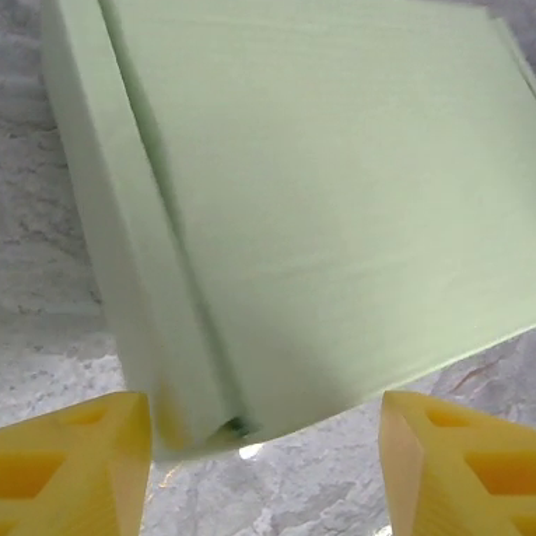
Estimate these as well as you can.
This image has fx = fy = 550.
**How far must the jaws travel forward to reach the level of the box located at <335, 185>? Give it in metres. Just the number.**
0.043

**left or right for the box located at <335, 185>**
right

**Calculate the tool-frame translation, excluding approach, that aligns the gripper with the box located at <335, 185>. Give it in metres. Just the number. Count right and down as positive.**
[0.015, -0.025]

